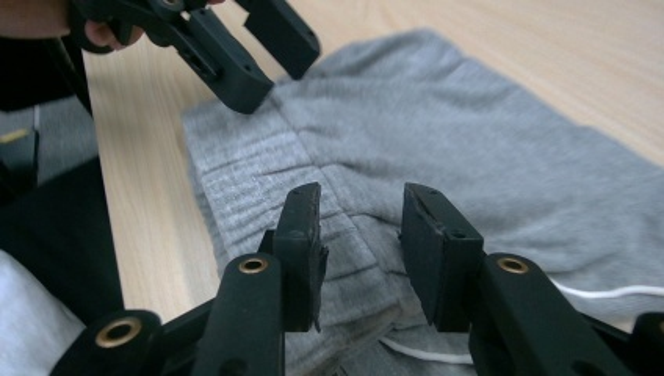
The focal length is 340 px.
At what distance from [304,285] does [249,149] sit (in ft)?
0.371

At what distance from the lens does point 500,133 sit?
172mm

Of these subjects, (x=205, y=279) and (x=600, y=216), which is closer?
(x=600, y=216)

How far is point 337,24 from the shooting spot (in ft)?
0.968

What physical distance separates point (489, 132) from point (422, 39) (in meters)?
0.088

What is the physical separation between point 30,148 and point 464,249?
164.9 centimetres

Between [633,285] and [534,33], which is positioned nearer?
[633,285]

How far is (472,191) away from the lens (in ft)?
0.469

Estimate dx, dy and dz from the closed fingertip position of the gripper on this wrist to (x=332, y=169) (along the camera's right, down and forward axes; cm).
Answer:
(-0.8, -1.5, 4.5)

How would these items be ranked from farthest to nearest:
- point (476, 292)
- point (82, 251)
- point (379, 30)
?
point (379, 30)
point (82, 251)
point (476, 292)

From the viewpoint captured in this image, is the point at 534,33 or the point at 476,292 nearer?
the point at 476,292

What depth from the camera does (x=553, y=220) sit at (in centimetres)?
13.1

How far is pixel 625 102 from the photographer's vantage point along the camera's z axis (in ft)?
0.692

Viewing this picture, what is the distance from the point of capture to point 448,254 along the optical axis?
0.223 feet

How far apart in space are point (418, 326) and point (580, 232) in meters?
0.070

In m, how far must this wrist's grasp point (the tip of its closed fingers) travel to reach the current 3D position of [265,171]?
0.064

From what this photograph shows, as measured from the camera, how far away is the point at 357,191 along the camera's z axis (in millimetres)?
144

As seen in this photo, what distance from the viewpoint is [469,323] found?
7.1cm

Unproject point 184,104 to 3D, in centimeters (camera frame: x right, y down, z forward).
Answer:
(-11.0, -6.2, 25.4)

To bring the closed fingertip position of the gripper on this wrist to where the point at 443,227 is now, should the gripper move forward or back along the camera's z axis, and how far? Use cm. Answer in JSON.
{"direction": "back", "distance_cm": 4.1}

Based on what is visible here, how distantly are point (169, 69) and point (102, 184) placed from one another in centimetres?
11.0

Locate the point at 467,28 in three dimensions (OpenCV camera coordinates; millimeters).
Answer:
(109, -128, 272)

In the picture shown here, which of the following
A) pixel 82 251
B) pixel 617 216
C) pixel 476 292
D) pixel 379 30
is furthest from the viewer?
pixel 379 30

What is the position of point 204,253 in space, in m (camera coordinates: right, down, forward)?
(-0.067, 0.035, 0.180)

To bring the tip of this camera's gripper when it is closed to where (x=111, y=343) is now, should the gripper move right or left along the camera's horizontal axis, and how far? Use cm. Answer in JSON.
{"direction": "left", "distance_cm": 4.3}

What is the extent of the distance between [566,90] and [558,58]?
35 mm

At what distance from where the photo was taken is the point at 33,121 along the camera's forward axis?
136.1 cm
